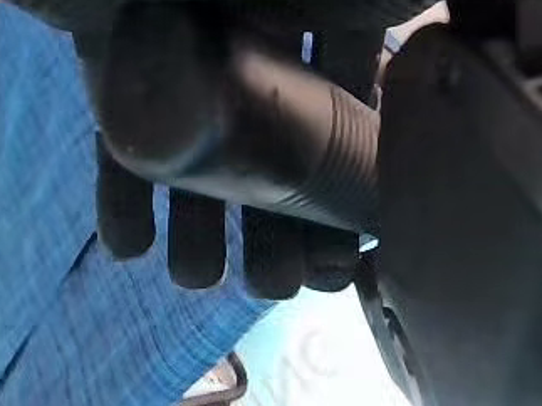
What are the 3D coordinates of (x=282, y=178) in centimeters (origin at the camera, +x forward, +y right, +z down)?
(7.4, 0.2, -0.4)

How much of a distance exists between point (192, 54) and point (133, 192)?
87 millimetres

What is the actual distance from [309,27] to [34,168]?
1.072ft

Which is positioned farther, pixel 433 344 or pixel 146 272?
pixel 146 272

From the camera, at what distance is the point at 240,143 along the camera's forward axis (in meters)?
0.065

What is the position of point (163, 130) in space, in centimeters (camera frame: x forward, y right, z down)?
(6.4, -1.4, -0.9)

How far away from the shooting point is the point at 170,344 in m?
0.239

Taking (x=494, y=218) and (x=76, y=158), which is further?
(x=76, y=158)

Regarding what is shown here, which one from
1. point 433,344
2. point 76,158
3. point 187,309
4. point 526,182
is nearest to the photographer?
point 526,182

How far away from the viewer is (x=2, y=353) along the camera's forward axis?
351 millimetres

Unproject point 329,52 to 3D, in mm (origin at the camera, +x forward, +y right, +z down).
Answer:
(116, 13, -34)

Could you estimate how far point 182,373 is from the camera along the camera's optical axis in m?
0.236

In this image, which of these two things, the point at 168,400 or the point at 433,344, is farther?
the point at 168,400

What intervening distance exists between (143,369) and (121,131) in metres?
0.206

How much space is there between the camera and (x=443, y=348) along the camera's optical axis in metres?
0.067

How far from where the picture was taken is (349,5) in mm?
67

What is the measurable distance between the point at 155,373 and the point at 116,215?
0.127 metres

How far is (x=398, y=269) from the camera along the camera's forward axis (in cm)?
7.1

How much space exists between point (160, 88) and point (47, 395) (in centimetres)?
29.8

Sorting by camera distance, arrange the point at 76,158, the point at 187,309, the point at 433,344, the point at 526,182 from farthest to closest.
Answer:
the point at 76,158 > the point at 187,309 > the point at 433,344 > the point at 526,182

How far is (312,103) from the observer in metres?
0.075

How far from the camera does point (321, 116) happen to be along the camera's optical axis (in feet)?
0.250

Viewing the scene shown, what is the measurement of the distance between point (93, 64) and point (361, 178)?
4.6 cm
